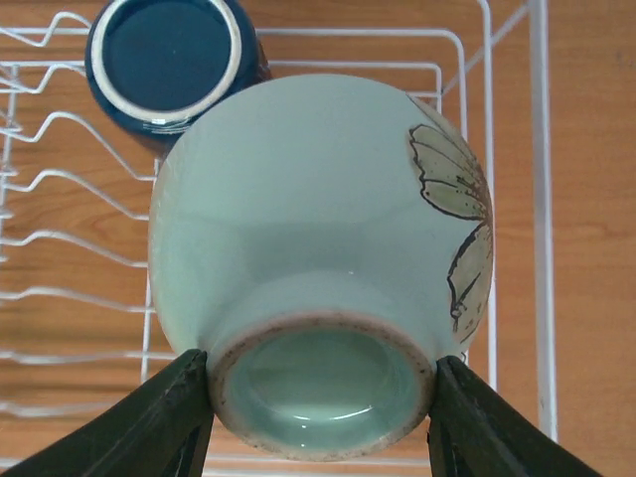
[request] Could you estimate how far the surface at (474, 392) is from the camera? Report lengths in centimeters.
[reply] 7.2 cm
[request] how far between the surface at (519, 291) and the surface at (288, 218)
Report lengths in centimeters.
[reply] 24.3 cm
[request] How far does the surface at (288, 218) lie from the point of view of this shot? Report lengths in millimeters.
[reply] 85 mm
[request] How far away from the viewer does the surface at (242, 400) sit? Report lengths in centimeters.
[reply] 8.8 cm
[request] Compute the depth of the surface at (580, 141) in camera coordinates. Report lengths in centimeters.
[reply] 28.0 cm
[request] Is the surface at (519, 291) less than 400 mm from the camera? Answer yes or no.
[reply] Yes
